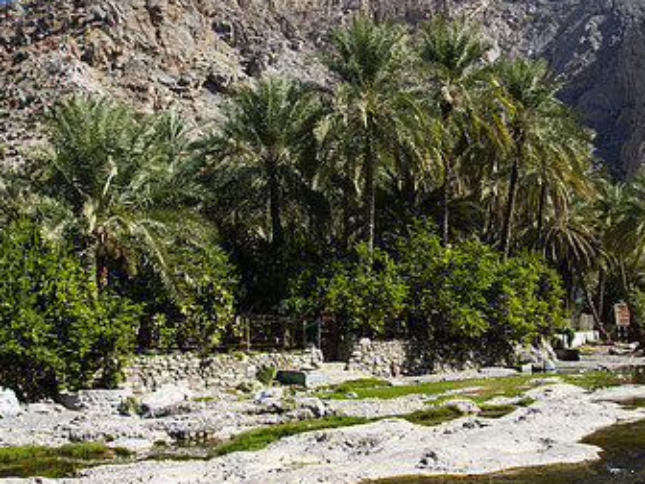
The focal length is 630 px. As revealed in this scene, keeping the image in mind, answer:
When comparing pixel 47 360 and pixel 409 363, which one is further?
pixel 409 363

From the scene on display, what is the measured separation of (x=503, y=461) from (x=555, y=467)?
79cm

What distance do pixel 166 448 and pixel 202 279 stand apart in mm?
11150

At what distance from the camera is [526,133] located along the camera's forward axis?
114 feet

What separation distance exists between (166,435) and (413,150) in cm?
1797

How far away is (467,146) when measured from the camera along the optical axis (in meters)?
34.0

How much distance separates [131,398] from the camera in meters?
19.7

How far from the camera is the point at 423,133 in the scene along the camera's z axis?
2848 cm

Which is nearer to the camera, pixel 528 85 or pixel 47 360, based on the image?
pixel 47 360

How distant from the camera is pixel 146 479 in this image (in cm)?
1029

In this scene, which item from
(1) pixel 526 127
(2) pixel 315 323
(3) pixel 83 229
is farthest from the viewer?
(1) pixel 526 127

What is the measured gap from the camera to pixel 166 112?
120 ft

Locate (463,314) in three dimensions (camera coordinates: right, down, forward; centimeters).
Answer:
(665, 342, 3007)

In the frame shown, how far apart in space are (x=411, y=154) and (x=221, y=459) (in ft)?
68.6

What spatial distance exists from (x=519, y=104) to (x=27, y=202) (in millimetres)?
25691

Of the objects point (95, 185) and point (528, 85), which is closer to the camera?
point (95, 185)

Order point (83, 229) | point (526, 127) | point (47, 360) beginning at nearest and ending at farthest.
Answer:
point (47, 360) < point (83, 229) < point (526, 127)

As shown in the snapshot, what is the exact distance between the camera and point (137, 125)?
25.3 metres

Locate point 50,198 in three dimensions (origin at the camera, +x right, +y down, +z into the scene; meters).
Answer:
(-9.84, -1.56, 22.28)

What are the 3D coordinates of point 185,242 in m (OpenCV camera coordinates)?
(-5.65, 0.04, 25.53)

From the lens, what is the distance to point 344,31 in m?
29.7

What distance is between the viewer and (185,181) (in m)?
30.2

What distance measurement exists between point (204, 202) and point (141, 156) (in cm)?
838
